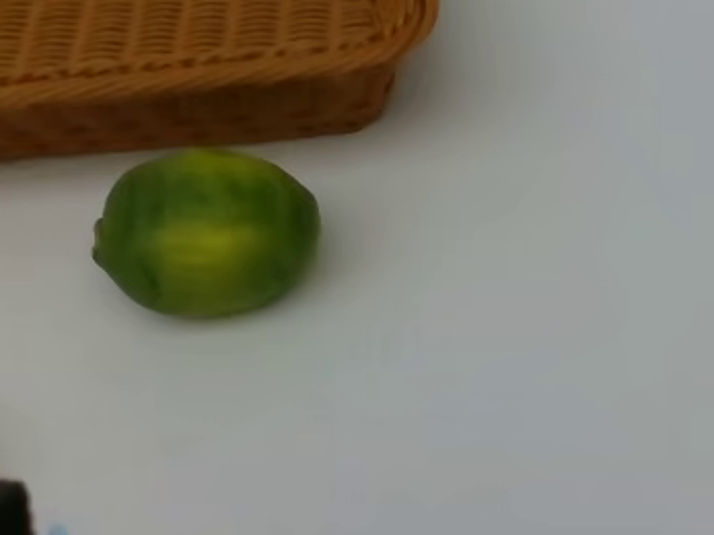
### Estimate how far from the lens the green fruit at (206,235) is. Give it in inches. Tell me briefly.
Maybe 18.0 inches.

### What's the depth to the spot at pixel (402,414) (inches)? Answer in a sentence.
It's 18.0 inches away.

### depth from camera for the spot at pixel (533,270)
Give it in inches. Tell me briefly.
Depth: 19.5 inches.

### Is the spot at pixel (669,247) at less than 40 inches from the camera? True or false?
True

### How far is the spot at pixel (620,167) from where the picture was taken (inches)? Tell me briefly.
Somewhere near 20.7 inches.

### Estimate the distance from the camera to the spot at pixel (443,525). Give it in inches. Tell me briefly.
About 16.7 inches.

